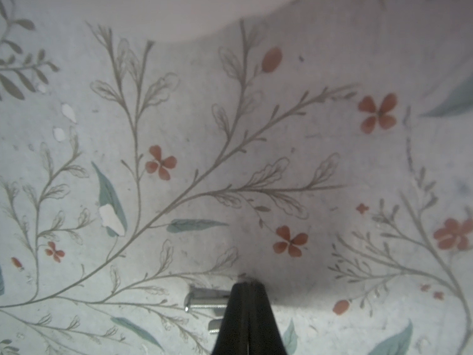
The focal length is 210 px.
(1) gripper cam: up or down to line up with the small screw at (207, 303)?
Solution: Down.
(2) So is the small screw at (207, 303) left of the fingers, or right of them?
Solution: Left.
